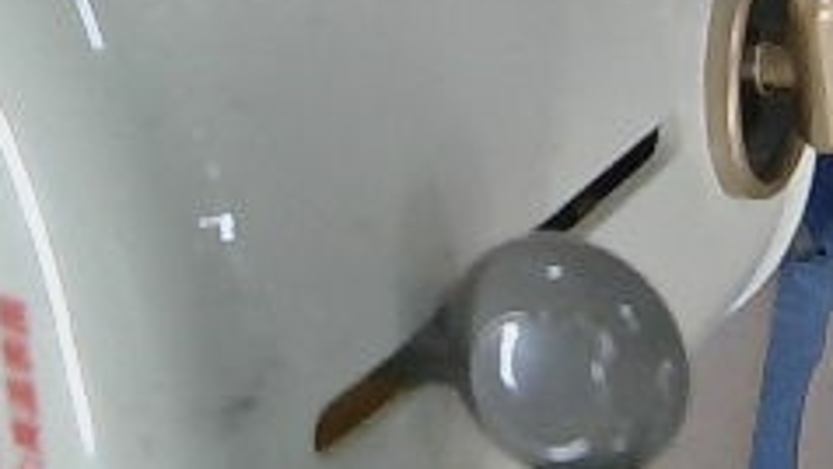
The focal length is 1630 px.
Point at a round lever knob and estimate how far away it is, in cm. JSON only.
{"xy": [575, 358], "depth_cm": 15.3}
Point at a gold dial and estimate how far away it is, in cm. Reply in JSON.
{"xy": [785, 68], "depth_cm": 22.7}
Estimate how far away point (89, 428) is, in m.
0.140
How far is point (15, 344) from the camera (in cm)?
14.1
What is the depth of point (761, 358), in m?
0.294
